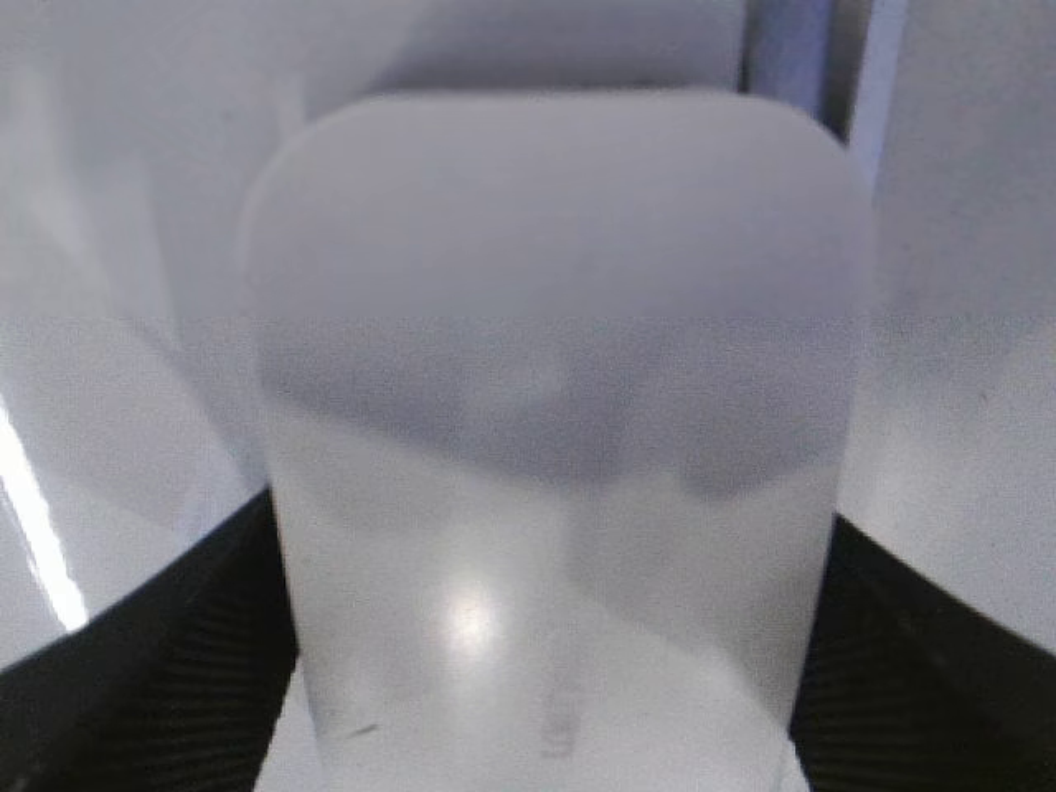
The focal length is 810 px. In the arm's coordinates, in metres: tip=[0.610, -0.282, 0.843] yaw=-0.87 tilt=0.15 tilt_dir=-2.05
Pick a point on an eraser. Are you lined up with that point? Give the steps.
Eraser: pixel (553, 414)
Going straight down, the gripper lands at: (524, 535)
Offset right in the image ≈ 0.001 m
Offset up in the image ≈ 0.037 m
Image right, in the arm's axes = (cos(yaw), sin(yaw)) = (cos(-0.87), sin(-0.87)) = (0.645, -0.764)
Image up, in the arm's axes = (-sin(yaw), cos(yaw)) = (0.764, 0.645)
Move = offset right · image right + offset up · image up = 0.001 · (0.645, -0.764) + 0.037 · (0.764, 0.645) = (0.029, 0.023) m
Target = tip + move = (0.610, -0.282) + (0.029, 0.023) = (0.639, -0.259) m
Length of the move = √(0.029² + 0.023²) = 0.037 m
Lined up (within 0.02 m)? 0.037 ≥ 0.02, so no
